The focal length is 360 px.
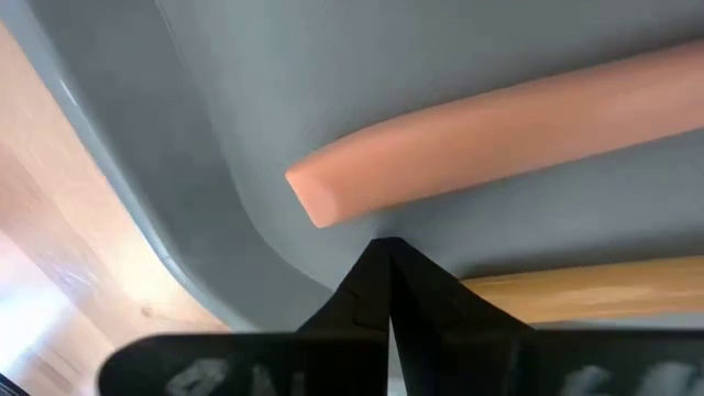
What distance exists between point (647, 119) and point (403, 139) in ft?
0.154

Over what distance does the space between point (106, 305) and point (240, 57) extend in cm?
16.0

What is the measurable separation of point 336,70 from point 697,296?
4.14 inches

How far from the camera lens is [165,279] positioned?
151 mm

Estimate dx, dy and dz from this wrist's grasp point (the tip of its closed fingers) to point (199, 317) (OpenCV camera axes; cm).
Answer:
(-8.0, 3.6, 5.3)

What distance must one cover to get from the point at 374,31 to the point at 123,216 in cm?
11.3

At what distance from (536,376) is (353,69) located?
7.0cm

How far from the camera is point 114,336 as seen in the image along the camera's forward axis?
0.657ft

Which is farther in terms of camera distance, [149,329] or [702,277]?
[149,329]

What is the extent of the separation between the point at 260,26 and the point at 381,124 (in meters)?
0.036

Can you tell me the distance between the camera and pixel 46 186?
0.435 feet

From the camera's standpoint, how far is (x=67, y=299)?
0.188 meters

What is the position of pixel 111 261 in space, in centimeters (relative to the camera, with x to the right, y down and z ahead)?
(-10.4, 2.7, 15.3)

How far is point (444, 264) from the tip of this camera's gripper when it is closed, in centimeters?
1.9

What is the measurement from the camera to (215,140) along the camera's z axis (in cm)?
10.6

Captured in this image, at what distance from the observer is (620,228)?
90 millimetres

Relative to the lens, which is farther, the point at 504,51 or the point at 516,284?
the point at 516,284

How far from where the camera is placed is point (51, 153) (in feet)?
0.397

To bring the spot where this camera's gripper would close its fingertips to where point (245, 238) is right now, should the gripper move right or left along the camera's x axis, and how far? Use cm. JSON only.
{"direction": "left", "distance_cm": 4.7}

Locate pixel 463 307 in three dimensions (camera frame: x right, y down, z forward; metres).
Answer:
(0.021, 0.020, 0.065)

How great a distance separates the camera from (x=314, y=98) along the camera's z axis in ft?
0.294

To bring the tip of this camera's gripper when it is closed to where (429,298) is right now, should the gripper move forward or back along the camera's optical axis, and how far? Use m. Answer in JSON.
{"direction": "back", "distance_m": 0.041}

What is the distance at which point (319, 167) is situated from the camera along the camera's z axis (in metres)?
0.090

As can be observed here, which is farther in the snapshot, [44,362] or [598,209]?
[44,362]

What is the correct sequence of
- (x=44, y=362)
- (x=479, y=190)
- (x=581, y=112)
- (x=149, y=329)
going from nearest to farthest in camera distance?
(x=581, y=112)
(x=479, y=190)
(x=149, y=329)
(x=44, y=362)

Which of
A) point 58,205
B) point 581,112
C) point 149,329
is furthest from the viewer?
point 149,329

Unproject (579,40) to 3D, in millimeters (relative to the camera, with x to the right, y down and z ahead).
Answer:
(45, -31, 70)
